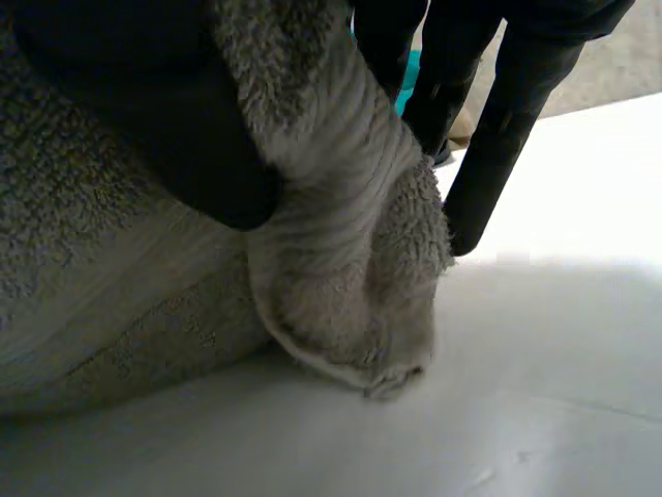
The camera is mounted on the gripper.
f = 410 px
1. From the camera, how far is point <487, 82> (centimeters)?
Depth: 58.1 cm.
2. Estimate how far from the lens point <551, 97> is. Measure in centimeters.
Somewhere near 54.4 cm.
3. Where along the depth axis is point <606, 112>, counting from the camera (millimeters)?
459 mm from the camera.
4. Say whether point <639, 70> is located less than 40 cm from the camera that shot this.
No
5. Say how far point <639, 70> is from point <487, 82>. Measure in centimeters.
Close to 17.6 cm.
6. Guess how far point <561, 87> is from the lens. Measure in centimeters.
Roughly 53.1 cm from the viewpoint.
